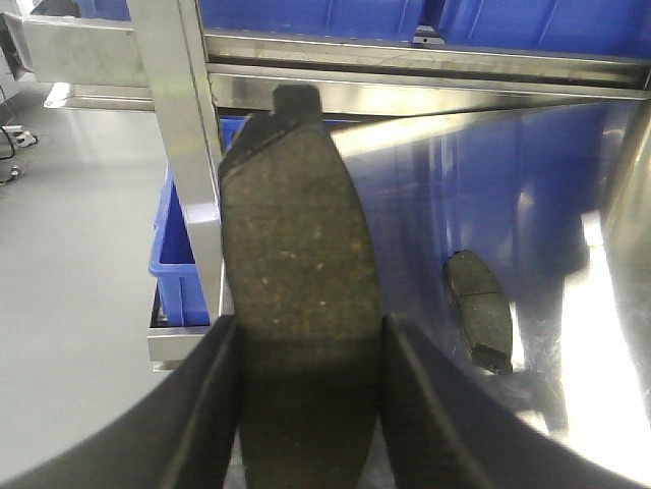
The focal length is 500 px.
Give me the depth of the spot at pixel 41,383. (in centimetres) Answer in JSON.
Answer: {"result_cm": 125.2}
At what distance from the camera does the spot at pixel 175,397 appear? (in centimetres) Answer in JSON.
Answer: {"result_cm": 8.1}
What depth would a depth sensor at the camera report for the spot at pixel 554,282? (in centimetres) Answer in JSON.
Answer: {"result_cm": 38.3}
